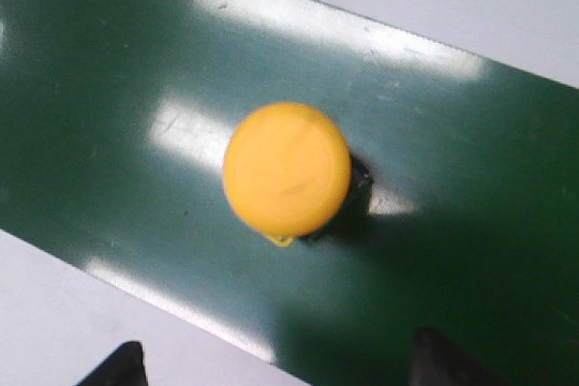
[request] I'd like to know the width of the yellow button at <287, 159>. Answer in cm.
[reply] 3.7 centimetres
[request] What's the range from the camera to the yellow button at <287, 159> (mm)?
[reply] 141 millimetres
